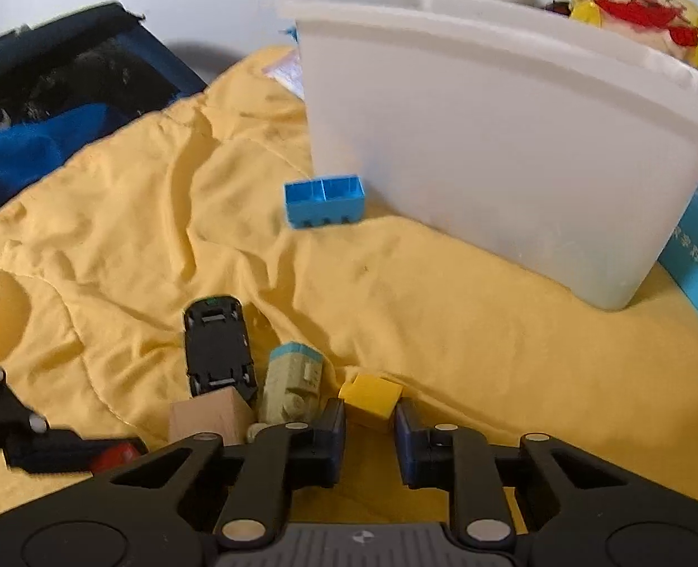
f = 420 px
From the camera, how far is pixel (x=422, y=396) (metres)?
0.170 m
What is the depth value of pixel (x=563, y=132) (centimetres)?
16.7 cm
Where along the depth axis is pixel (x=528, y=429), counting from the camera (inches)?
6.2 in
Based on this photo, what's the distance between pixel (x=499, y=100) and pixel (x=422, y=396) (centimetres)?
14.2 cm
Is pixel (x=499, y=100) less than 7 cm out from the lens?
No
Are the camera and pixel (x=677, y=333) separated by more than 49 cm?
No
